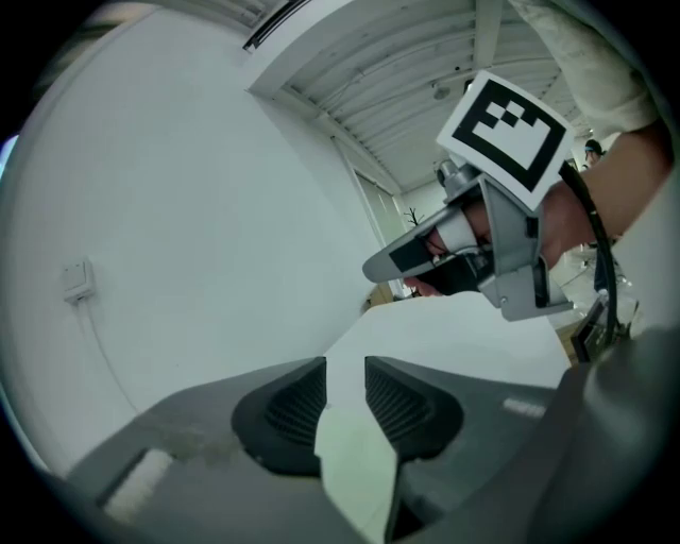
deeper of the spot at (265, 267) and the spot at (397, 138) ... the spot at (397, 138)
d(the spot at (397, 138), the spot at (395, 318)) ... 287.1 cm
depth reading for the spot at (344, 226) ... 111.2 cm
